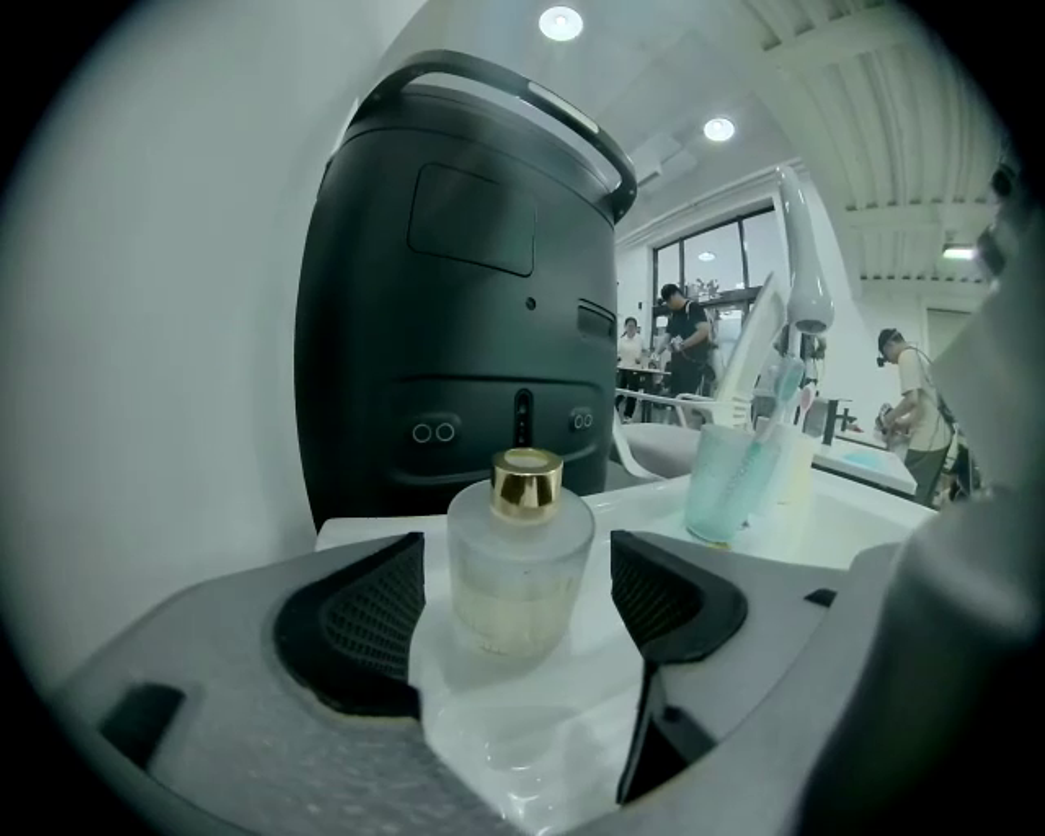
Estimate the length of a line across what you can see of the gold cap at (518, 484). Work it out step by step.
Physical span ≈ 2.6 cm
Endpoints: (494, 483), (561, 486)
Span in the image = √((561 − 494)² + (486 − 483)²) = 67 px
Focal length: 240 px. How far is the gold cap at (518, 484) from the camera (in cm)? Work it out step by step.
Depth = focal length × physical span / span in the image = 240 × 2.6 / 67 = 9.3 cm
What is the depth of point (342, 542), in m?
0.13
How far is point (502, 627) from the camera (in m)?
0.09
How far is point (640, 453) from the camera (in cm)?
64.0
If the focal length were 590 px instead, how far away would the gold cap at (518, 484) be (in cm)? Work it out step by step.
Depth = focal length × physical span / span in the image = 590 × 2.6 / 67 = 22.9 cm
